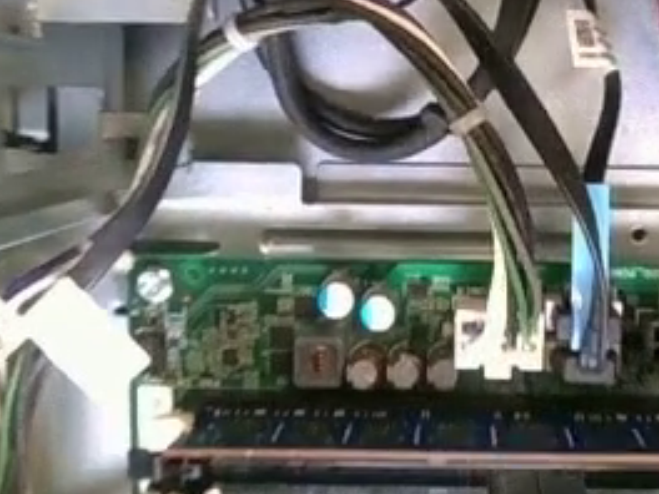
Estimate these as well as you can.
Of pixel (48, 472) and the long blue-green ram stick near (480, 442), which is a longer way from the camera?
a: the long blue-green ram stick near (480, 442)
b: pixel (48, 472)
b
In the actual world, the long blue-green ram stick near (480, 442) is how far from pixel (48, 472)?
a: 61 mm
b: 112 mm
b
what depth is pixel (423, 215) at
a: 234 mm
b: 762 mm
c: 423 mm
d: 130 mm
a
depth of pixel (350, 392)
a: 385 mm
b: 229 mm
b
